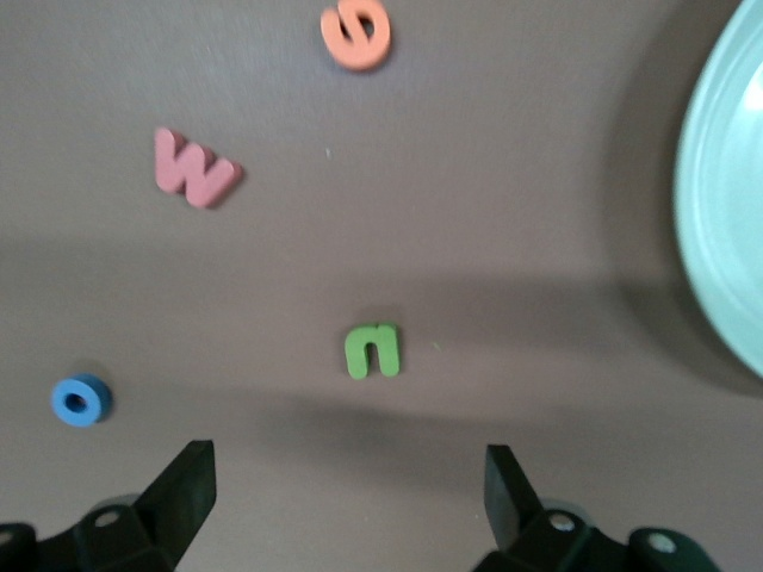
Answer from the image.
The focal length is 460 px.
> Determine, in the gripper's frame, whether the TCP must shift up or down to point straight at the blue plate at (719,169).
up
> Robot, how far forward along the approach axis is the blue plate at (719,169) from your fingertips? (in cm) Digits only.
2.0
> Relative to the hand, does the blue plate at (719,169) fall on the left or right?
right
